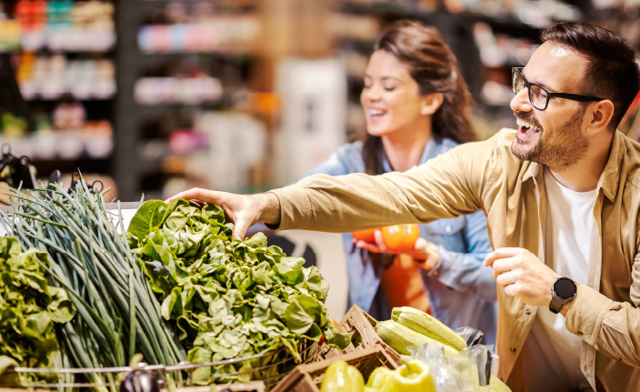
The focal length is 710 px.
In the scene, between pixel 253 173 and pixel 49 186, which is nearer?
pixel 49 186

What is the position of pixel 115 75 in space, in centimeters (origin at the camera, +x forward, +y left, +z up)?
(623, 180, 105)

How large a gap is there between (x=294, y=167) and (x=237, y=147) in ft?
1.99

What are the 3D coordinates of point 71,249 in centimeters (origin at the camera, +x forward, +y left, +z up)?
(155, 54, -12)

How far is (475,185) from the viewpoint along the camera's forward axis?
2.17m

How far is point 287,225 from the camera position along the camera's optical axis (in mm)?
1969

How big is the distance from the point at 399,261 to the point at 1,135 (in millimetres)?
4432

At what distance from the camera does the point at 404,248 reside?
8.00ft

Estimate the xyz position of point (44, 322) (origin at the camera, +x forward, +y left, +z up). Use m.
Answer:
(1.39, 0.54, -0.25)

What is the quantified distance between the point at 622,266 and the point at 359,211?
737mm

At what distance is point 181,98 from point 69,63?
39.4 inches

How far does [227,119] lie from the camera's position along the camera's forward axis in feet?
22.2

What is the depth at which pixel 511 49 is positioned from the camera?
7.66 metres

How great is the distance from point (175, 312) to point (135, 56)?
16.7 feet

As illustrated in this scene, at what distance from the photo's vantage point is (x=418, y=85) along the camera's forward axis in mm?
2792

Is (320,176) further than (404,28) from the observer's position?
No

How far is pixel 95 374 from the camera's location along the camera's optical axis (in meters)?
1.39

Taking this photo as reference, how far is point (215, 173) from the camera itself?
6.86 meters

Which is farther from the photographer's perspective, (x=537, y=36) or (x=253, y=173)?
(x=253, y=173)

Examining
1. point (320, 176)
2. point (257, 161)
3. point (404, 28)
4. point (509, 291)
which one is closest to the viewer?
point (509, 291)

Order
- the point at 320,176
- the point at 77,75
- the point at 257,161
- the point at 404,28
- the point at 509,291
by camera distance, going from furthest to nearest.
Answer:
the point at 257,161 → the point at 77,75 → the point at 404,28 → the point at 320,176 → the point at 509,291

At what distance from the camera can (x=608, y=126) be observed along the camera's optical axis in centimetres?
194

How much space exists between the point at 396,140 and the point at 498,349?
1.01 m
